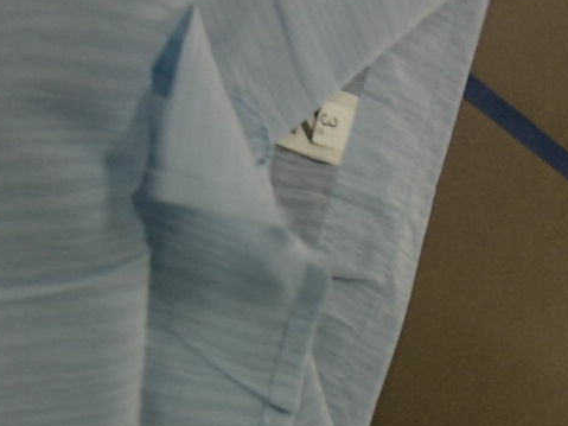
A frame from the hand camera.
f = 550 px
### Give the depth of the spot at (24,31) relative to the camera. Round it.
About 14 cm.

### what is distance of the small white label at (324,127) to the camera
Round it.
18 cm.

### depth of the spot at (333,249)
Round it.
Estimated at 18 cm.

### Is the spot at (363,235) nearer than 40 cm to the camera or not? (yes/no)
Yes

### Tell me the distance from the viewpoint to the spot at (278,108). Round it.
The spot at (278,108) sits about 17 cm away.

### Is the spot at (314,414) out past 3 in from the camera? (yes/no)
Yes

